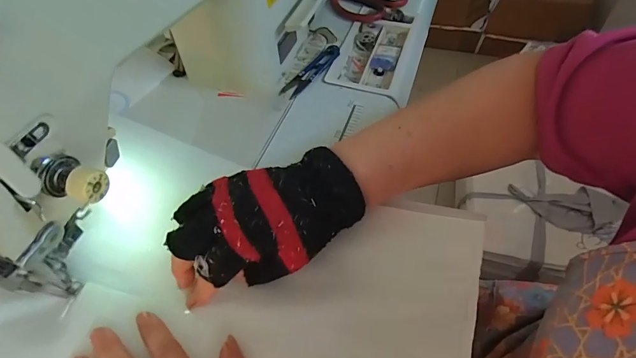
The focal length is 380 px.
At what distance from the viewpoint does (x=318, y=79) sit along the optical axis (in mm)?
462

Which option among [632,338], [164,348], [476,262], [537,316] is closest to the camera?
[632,338]

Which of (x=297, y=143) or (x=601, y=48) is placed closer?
(x=601, y=48)

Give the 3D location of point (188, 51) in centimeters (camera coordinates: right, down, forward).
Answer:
(-14.2, -14.1, 41.8)

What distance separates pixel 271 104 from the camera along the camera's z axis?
0.44 meters

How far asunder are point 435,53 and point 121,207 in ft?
5.47

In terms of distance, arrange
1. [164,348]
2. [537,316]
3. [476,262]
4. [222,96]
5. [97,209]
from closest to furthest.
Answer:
[164,348] < [476,262] < [97,209] < [537,316] < [222,96]

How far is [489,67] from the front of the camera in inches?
12.87

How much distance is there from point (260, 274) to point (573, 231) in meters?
0.99

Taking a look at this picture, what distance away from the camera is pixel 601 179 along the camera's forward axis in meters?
0.29

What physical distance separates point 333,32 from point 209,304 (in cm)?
40.9

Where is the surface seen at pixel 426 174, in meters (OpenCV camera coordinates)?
(0.091, -0.004, 0.320)

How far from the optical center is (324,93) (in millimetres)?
447

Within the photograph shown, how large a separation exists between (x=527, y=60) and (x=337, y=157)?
7.17 inches

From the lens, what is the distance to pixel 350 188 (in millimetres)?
288

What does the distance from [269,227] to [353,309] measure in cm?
9.0

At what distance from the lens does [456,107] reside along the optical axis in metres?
0.33

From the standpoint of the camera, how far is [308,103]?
0.43 m

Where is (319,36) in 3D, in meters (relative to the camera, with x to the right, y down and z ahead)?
(0.002, -0.198, 0.526)

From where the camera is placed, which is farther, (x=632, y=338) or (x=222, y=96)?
(x=222, y=96)

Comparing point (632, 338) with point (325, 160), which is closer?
point (632, 338)

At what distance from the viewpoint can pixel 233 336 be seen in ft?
0.89

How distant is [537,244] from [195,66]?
3.004ft
